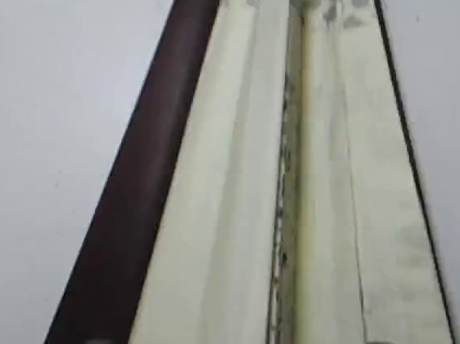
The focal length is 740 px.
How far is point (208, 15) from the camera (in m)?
0.24
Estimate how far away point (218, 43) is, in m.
0.24
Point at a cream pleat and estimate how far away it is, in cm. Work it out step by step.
Location: (201, 323)
Opposite edges: (153, 254), (271, 264)
Size in the image = sqrt((271 - 153)**2 + (264 - 254)**2) = 118 px
Physical size ~ 3.6 cm
Distance from the camera = focal length * physical size / size in the image = 740 * 3.6 / 118 = 22.6 cm
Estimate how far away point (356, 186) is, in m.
0.23
